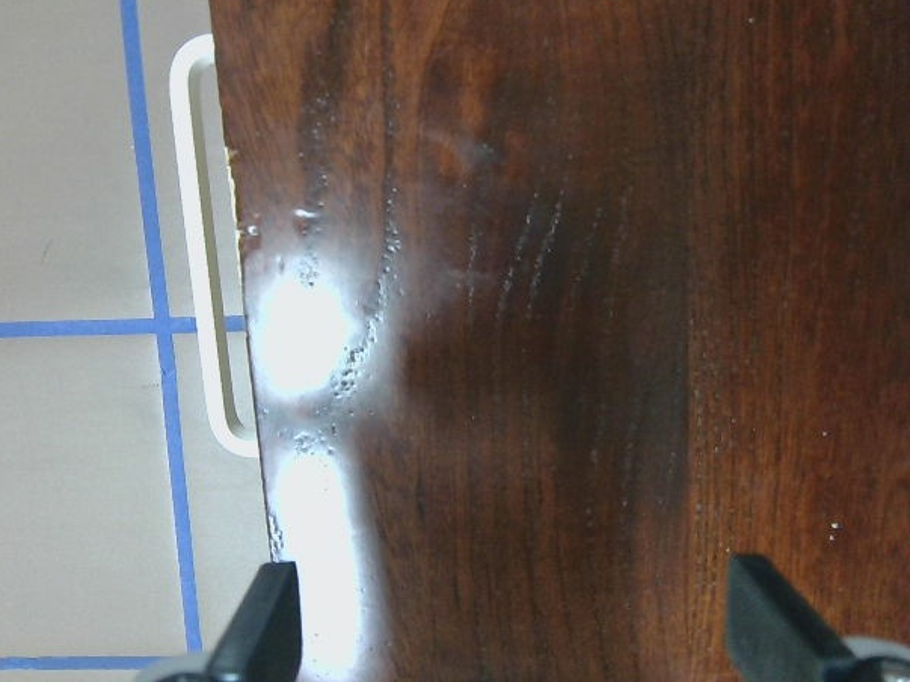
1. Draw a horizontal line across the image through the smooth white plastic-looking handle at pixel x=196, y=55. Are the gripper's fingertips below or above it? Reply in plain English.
The gripper's fingertips appear below the smooth white plastic-looking handle at pixel x=196, y=55 in the image.
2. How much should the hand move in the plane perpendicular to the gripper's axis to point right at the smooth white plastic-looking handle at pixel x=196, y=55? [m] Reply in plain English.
Slide 0.110 m to the left and 0.146 m up.
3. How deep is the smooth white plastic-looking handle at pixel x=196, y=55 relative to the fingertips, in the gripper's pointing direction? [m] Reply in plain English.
I'd say 0.121 m.
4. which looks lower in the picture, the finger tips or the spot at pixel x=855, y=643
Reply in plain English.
In the picture, the spot at pixel x=855, y=643 appears lower than the finger tips.
